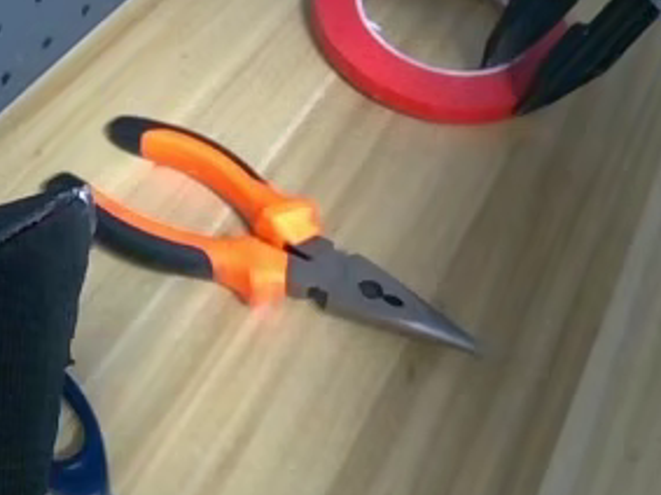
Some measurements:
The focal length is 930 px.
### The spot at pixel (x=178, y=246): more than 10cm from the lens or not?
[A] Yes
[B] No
[A]

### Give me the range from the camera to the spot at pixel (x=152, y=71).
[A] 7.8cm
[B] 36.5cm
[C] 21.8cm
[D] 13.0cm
[B]

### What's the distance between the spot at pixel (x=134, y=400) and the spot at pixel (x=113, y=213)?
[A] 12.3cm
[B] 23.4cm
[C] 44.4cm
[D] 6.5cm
[D]

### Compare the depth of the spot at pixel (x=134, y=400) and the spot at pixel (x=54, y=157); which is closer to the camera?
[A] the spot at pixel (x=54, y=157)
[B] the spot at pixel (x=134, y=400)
[B]

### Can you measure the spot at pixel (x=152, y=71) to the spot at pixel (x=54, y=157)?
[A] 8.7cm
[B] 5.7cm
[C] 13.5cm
[B]

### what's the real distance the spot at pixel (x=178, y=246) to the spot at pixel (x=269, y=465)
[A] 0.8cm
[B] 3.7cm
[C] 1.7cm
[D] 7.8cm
[D]

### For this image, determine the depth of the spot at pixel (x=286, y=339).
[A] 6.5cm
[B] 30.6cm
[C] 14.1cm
[B]

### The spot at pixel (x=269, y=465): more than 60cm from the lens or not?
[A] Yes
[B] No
[B]

